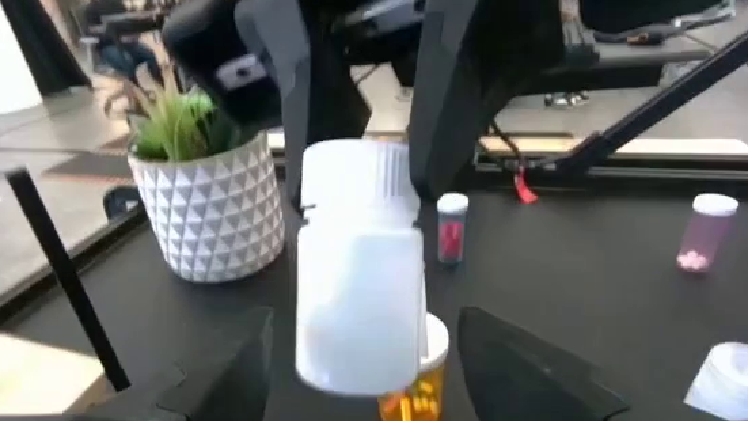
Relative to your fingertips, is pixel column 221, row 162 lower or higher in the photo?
Higher.
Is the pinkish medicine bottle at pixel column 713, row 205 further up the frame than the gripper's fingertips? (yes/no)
Yes.
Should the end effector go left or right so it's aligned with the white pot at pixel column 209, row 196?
left
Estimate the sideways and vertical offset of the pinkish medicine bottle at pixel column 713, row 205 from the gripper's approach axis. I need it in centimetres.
right by 29.0, down by 2.9
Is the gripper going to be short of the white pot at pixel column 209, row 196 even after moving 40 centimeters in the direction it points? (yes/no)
No.
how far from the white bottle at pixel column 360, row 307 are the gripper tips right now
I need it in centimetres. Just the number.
0.6
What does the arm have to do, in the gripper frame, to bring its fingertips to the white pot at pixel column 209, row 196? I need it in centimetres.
left by 11.3, down by 3.2, forward by 27.6
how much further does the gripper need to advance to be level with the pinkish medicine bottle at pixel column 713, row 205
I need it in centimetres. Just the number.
23.5
